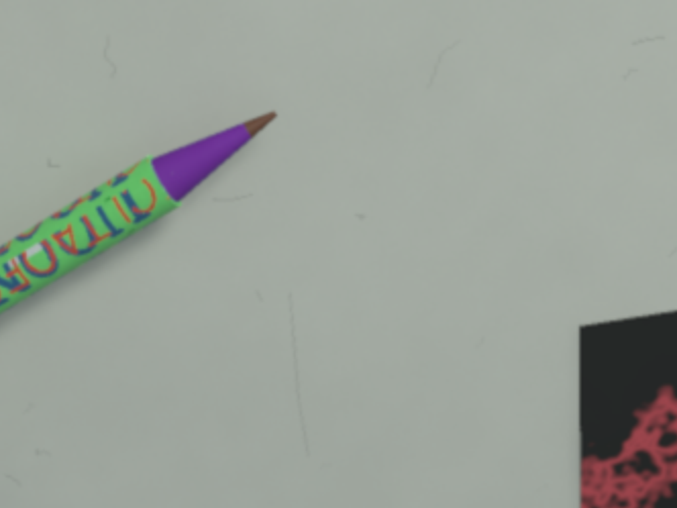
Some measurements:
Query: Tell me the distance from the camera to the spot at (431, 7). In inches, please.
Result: 6.5
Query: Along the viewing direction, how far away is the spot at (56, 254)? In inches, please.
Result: 6.4
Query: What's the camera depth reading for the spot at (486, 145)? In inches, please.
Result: 7.0
